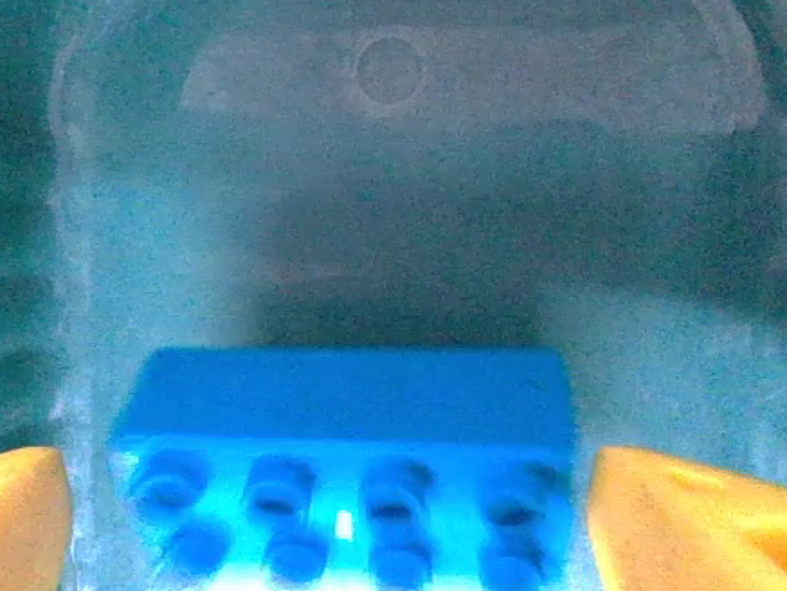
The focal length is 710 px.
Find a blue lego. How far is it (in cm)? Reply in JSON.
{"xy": [400, 469], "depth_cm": 10.1}
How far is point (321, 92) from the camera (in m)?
0.132
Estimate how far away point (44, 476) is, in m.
0.087
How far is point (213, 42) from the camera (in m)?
0.137
